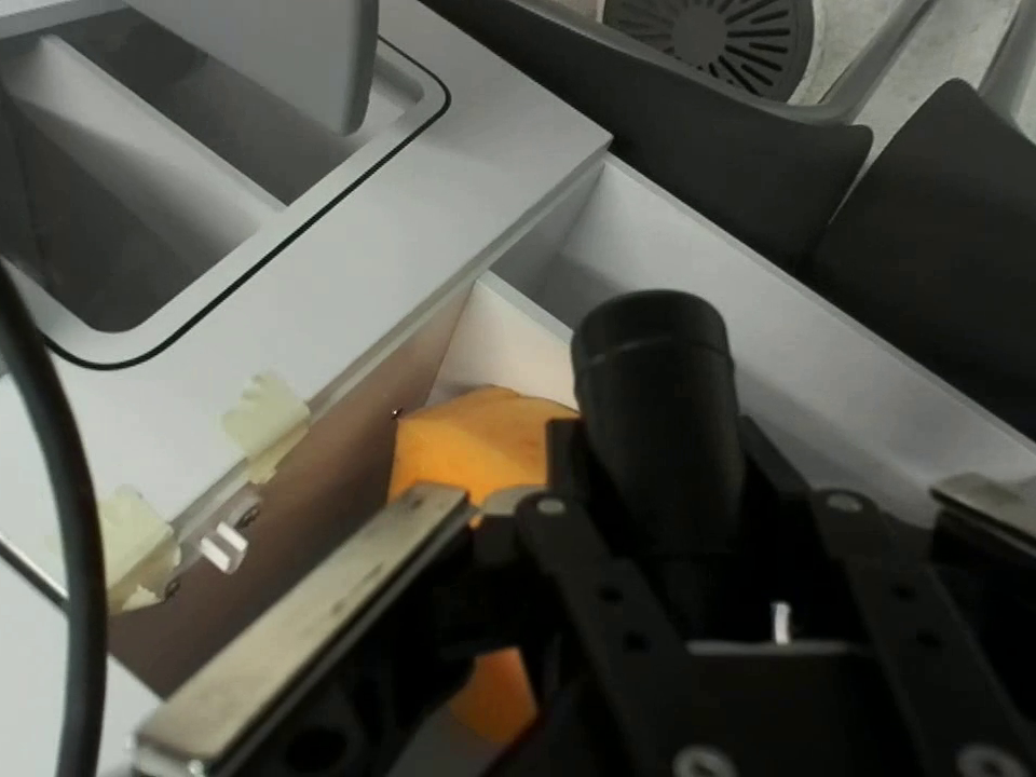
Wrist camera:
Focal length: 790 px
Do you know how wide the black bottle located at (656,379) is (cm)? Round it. ~3 centimeters.
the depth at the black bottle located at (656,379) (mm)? ~145 millimeters.
